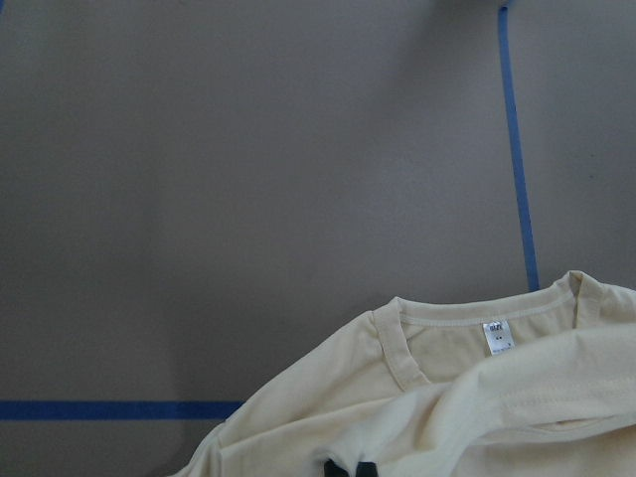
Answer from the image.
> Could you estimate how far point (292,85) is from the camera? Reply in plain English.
Somewhere near 0.349 metres.
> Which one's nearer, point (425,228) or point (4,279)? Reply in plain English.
It's point (4,279).
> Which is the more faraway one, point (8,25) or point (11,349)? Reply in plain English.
Point (8,25) is more distant.
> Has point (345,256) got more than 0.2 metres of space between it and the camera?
Yes.
